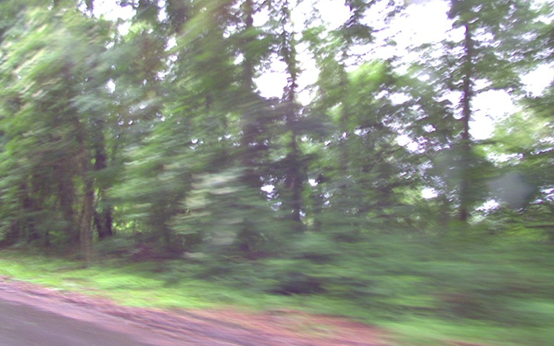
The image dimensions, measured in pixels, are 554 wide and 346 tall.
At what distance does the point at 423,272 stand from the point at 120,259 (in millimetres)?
9199

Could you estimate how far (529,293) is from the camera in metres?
6.60

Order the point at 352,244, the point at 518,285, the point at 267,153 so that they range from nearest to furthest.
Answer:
the point at 518,285 → the point at 352,244 → the point at 267,153

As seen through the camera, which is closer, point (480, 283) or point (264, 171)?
point (480, 283)

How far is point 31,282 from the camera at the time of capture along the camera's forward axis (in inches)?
459

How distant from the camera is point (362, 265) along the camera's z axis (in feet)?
28.4

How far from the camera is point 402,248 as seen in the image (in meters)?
7.98

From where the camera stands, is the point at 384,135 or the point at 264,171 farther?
the point at 384,135

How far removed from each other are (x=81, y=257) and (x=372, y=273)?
39.1ft

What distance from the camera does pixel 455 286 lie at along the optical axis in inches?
321

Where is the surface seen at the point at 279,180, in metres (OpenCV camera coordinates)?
(0.06, 0.18, 12.44)

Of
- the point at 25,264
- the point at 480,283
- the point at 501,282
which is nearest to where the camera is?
the point at 501,282

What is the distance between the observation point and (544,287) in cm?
624

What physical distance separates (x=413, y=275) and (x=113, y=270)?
8882mm

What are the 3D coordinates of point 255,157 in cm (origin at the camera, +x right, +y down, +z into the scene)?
(-55, -37, 1206)

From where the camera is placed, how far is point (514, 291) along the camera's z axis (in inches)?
299

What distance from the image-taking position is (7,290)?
34.1 ft

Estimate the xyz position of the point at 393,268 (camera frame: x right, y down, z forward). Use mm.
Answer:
(1891, 1509, 7825)

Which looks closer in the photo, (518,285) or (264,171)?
(518,285)

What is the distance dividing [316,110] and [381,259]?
509 centimetres

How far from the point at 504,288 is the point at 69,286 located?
9157mm

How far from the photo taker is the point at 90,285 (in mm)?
11123

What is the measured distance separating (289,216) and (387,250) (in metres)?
2.53
